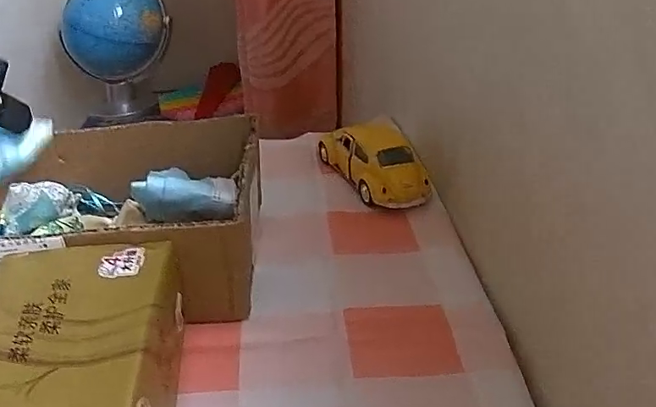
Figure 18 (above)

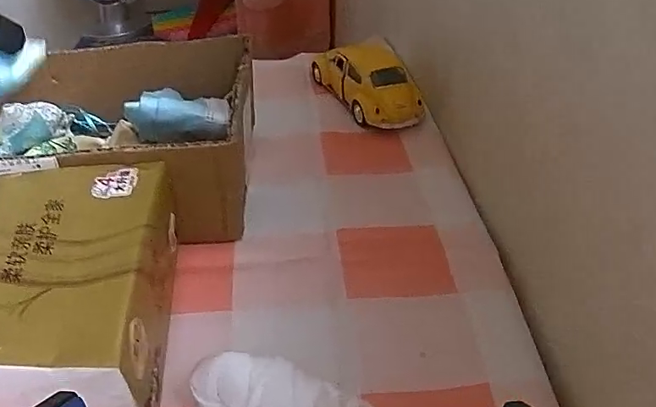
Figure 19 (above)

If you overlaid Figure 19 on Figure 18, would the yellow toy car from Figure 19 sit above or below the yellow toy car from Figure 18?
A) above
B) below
A
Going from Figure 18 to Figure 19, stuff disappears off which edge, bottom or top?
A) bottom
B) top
B
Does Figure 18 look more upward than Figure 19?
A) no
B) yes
B
